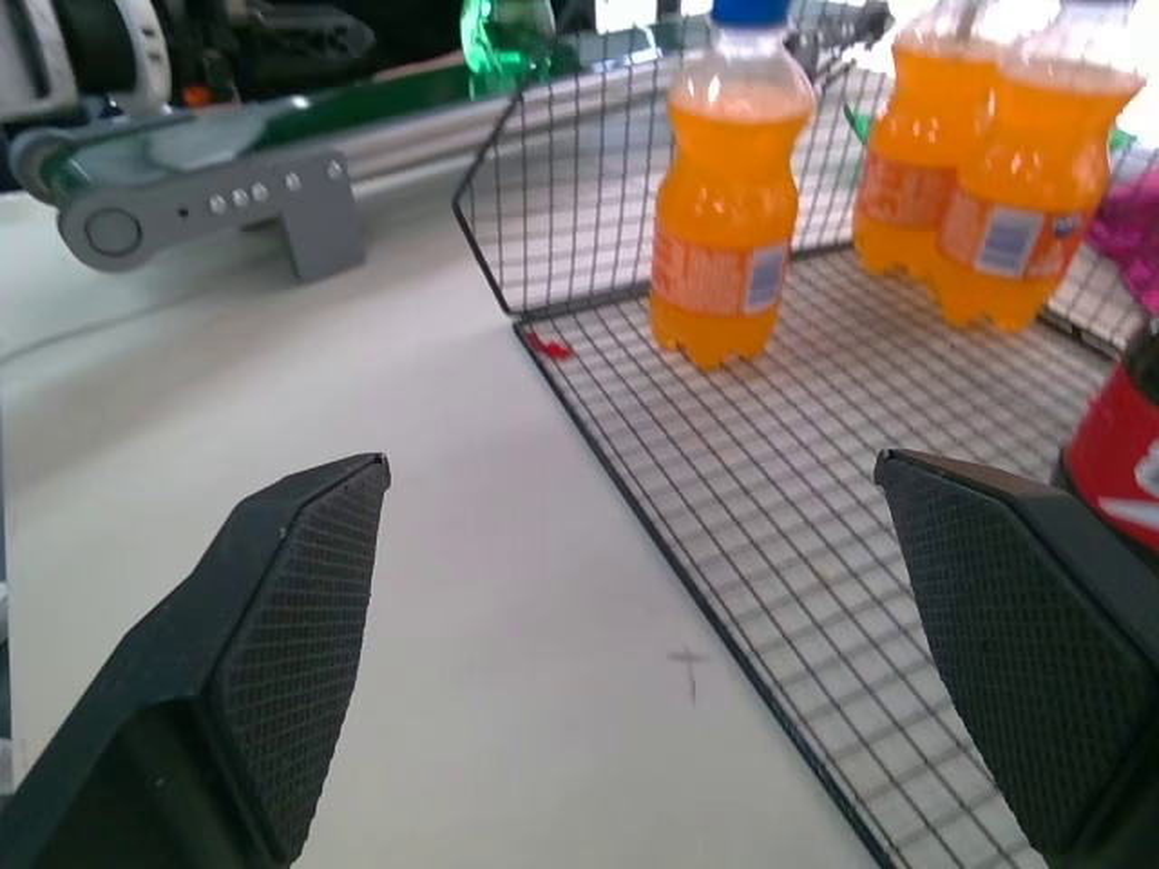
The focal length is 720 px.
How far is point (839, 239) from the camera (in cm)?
44.4
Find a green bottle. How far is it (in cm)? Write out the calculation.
Position in the image: (504, 35)
Opposite edges: (462, 41), (551, 41)
Size in pixels = 551 - 462 = 89 px
Actual size ≈ 6.3 cm
Distance = focal length · actual size / size in pixels = 720 · 6.3 / 89 = 51.0 cm
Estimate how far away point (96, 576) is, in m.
0.253
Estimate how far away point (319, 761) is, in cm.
7.3
